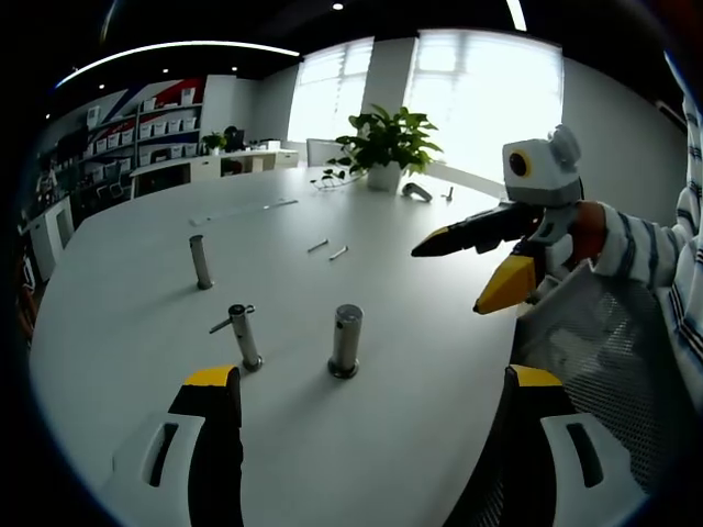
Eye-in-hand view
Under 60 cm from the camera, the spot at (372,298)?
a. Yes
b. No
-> a
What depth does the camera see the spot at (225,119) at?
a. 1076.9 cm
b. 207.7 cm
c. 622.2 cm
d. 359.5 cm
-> d
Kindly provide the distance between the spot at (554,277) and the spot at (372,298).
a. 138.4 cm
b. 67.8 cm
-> a
